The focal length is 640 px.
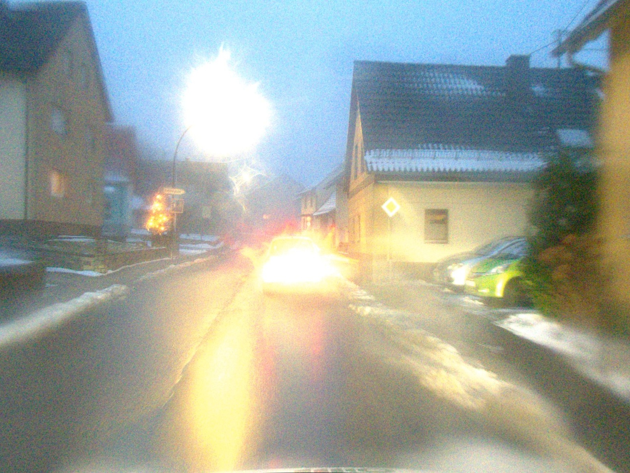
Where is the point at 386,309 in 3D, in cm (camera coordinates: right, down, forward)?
(129, 126, 1155)

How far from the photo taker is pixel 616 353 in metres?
7.11

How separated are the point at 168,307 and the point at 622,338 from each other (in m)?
8.78

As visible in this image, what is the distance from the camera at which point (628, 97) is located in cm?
992

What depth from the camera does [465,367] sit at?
23.3ft

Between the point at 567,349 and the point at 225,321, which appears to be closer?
the point at 567,349

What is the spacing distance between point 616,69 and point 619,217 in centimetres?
233

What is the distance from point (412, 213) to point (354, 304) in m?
6.39

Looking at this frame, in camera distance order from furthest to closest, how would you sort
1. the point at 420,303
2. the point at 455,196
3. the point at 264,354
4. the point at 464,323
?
1. the point at 455,196
2. the point at 420,303
3. the point at 464,323
4. the point at 264,354

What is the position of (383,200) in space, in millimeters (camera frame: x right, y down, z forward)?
(1984, -1004, 18493)

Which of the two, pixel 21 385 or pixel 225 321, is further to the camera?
pixel 225 321

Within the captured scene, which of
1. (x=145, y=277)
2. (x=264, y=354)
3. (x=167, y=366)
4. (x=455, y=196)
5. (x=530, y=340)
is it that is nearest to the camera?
(x=167, y=366)

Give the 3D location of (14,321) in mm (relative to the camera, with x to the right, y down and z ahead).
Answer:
(-4724, 1262, 9969)

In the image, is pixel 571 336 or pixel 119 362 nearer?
pixel 119 362

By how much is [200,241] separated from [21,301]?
142 ft

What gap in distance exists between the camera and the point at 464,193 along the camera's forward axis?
62.9 ft

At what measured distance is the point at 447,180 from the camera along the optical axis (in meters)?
18.8

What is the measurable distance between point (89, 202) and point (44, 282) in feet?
55.6

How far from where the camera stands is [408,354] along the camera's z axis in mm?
7974

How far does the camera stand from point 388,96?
2133 cm

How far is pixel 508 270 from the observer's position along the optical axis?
13331mm

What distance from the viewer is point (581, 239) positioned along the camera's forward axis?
9478 mm

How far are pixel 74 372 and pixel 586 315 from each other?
6751mm
